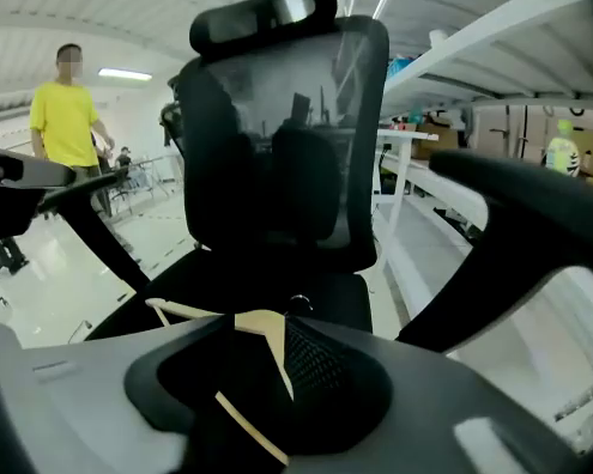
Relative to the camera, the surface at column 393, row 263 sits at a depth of 0.798 m.
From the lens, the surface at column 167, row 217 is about 1.771 m away.
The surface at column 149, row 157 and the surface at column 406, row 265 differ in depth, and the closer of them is the surface at column 406, row 265.
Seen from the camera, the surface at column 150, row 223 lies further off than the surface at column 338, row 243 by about 1.263 m.
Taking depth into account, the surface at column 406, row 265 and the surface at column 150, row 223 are 2.331 m apart.
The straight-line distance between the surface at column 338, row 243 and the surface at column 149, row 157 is 4.845 m.
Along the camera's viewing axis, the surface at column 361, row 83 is 0.261 m out.
